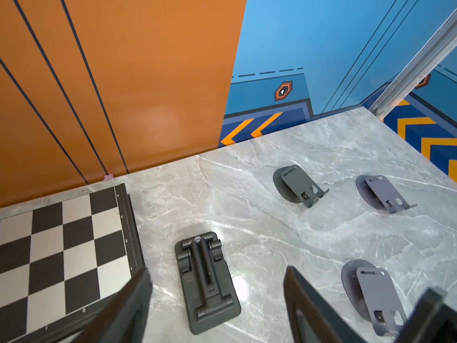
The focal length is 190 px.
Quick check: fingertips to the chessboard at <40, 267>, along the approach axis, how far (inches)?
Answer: roughly 3.8 inches
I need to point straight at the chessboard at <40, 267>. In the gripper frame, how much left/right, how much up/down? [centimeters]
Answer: left: 21.6 centimeters, then down: 11.8 centimeters
